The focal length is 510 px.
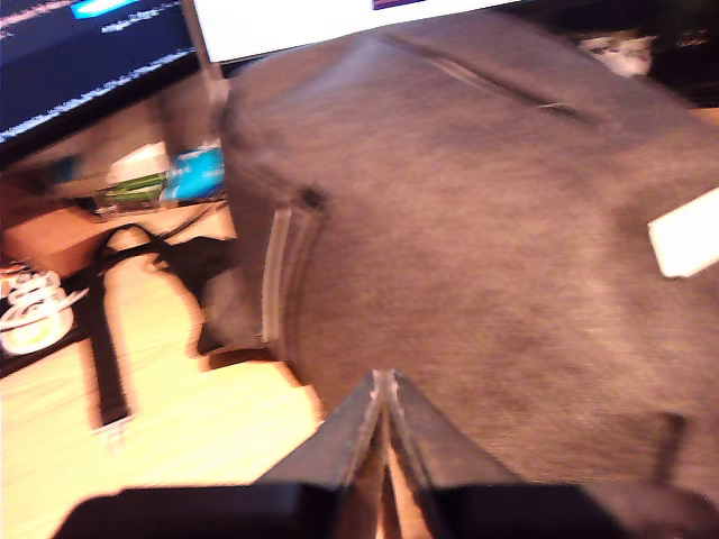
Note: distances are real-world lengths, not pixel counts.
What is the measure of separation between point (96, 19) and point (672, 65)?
644 millimetres

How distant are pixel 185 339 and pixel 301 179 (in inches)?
7.28

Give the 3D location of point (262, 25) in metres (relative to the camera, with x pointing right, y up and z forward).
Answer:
(-0.100, 0.240, 0.489)

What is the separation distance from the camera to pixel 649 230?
20.2 centimetres

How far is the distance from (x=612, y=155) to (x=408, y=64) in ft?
0.494

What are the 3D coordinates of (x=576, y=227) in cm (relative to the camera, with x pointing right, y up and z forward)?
(8.6, 2.0, 20.8)

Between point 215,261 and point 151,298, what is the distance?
61mm

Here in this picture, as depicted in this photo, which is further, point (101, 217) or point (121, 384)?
point (101, 217)

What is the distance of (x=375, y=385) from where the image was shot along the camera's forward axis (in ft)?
0.393

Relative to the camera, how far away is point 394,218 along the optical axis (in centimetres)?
24.2

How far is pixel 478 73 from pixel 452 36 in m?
0.058

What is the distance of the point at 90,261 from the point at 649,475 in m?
0.439

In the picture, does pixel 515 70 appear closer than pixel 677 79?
Yes

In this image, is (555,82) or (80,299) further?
(80,299)

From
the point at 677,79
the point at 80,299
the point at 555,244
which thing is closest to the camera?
the point at 555,244

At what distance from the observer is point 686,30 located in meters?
0.664

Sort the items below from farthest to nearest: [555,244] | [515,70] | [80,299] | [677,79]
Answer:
1. [677,79]
2. [80,299]
3. [515,70]
4. [555,244]

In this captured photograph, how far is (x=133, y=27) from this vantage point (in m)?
0.425

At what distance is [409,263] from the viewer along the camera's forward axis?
23.3cm

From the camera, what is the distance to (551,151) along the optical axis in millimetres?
237

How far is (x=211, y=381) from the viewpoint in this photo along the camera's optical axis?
1.187ft

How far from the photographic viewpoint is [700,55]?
0.652 m

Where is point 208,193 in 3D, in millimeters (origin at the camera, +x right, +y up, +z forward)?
(-164, 85, 527)
